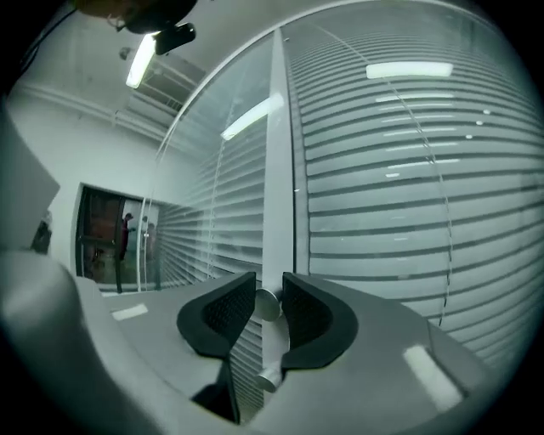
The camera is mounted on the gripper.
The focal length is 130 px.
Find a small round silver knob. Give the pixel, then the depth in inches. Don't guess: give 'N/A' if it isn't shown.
x=266, y=304, 4.6 inches
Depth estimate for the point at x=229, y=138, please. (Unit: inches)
9.9 inches
